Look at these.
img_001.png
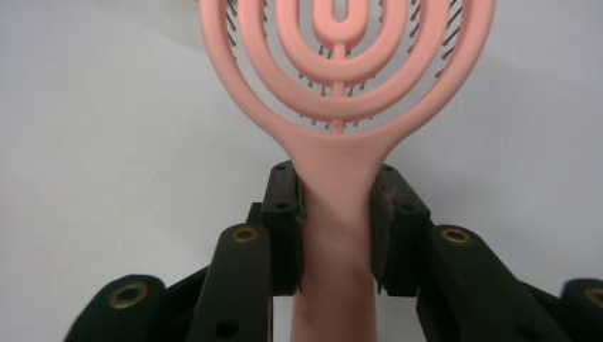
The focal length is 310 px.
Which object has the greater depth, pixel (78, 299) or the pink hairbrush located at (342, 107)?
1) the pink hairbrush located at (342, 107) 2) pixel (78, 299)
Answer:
2) pixel (78, 299)
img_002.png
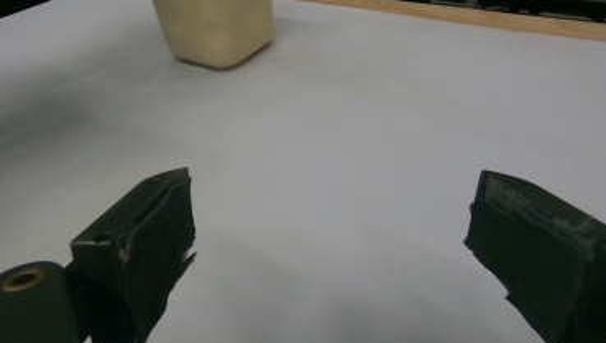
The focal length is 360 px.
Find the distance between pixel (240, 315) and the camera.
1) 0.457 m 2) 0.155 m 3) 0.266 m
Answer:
2) 0.155 m
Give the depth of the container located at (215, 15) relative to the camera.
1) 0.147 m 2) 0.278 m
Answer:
2) 0.278 m
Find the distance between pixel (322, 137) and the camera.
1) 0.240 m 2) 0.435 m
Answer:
1) 0.240 m
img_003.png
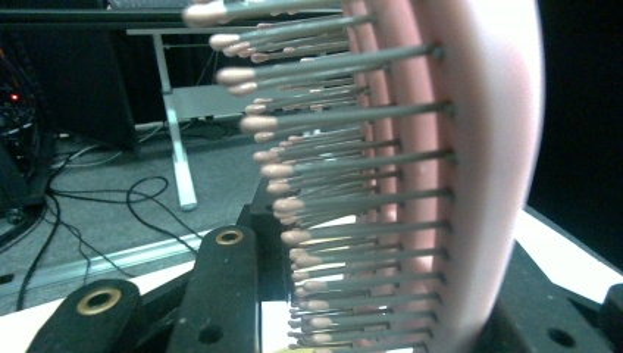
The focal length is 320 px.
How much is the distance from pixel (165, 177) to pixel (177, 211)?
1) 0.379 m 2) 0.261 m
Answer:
2) 0.261 m
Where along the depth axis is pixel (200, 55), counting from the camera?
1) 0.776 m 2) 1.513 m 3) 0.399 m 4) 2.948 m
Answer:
2) 1.513 m
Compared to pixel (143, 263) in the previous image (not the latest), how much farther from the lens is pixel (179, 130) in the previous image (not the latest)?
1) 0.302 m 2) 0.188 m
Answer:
2) 0.188 m
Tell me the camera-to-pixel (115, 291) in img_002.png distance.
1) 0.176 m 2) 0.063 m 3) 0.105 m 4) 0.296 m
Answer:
2) 0.063 m
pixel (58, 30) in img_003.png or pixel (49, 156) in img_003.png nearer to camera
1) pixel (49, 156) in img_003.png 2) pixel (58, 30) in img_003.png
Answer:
2) pixel (58, 30) in img_003.png
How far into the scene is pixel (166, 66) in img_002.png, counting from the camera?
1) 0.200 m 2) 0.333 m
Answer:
2) 0.333 m
